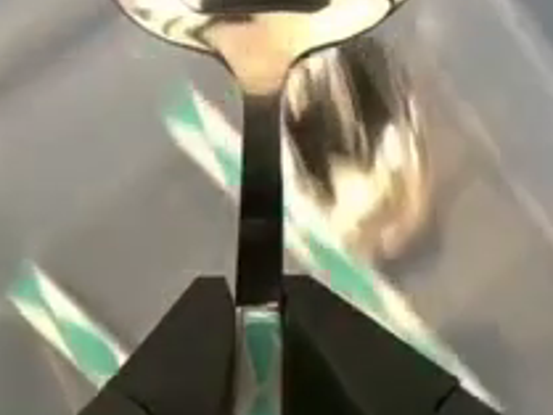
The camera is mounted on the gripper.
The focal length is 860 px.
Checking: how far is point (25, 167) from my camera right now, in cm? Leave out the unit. 23.3
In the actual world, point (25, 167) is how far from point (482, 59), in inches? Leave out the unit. 4.9
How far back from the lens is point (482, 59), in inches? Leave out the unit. 8.4
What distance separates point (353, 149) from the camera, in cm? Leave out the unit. 21.0
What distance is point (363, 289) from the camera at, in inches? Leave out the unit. 8.1
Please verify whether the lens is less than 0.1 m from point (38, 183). no
